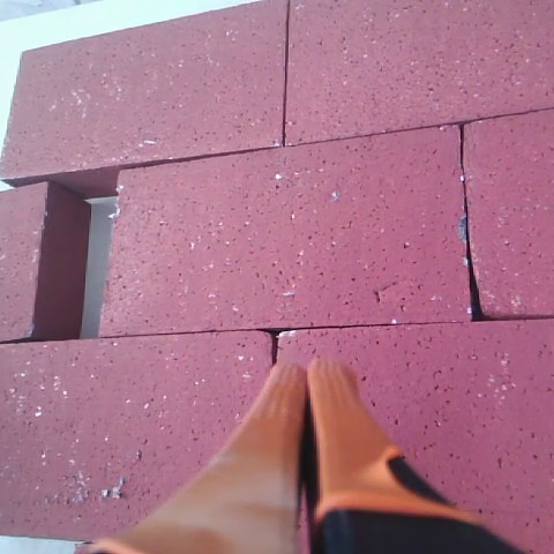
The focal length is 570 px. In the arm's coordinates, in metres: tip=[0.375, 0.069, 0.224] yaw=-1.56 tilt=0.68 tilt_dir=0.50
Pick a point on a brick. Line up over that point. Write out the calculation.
Brick: at (543, 424)
Going straight down, the gripper lands at: (436, 397)
Error right in the picture ≈ 0.051 m
Error up in the picture ≈ -0.012 m
Picture right, in the arm's axes = (cos(yaw), sin(yaw)) = (cos(-1.56), sin(-1.56)) = (0.011, -1.000)
Picture up, in the arm's axes = (-sin(yaw), cos(yaw)) = (1.000, 0.011)
Move = error right · picture right + error up · picture up = 0.051 · (0.011, -1.000) + (-0.012) · (1.000, 0.011) = (-0.011, -0.051) m
New position = tip + move = (0.375, 0.069) + (-0.011, -0.051) = (0.364, 0.018) m
Length of the move = √((-0.011)² + (-0.051)²) = 0.052 m
Lined up already (within 0.02 m)? 0.052 ≥ 0.02, so no
